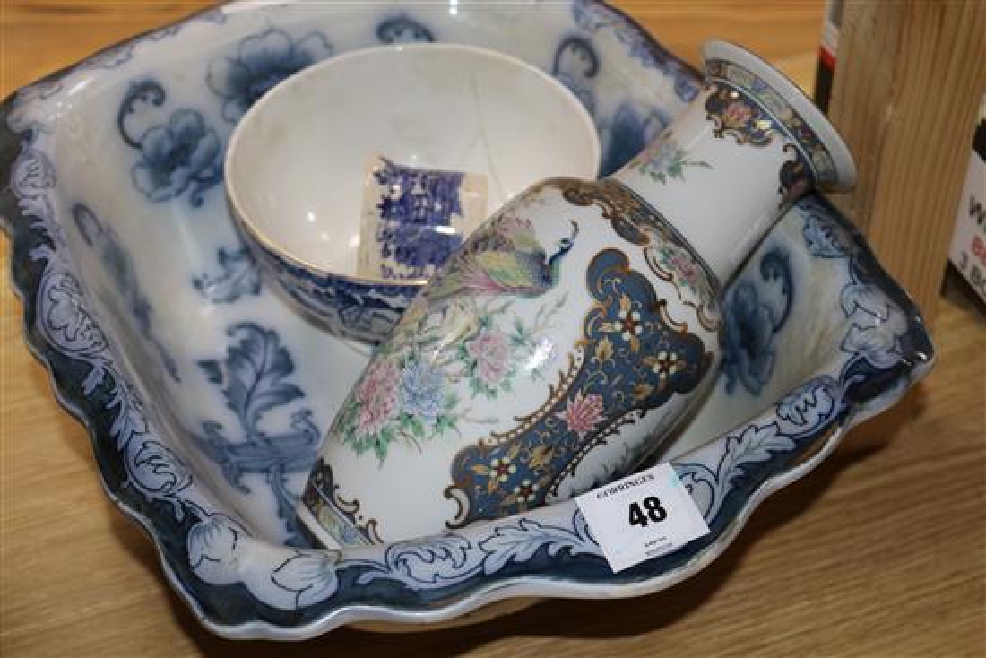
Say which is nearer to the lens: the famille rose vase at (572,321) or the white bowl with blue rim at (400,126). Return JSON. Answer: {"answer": "famille rose vase"}
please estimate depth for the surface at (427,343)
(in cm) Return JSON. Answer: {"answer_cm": 78.5}
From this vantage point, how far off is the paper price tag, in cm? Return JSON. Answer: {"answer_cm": 72.6}
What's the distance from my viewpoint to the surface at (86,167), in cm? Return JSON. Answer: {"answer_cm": 89.8}
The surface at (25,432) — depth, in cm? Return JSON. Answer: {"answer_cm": 94.5}
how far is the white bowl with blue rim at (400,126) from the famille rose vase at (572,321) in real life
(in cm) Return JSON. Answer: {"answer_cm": 23.9}
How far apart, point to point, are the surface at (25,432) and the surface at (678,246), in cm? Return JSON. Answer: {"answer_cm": 32.1}
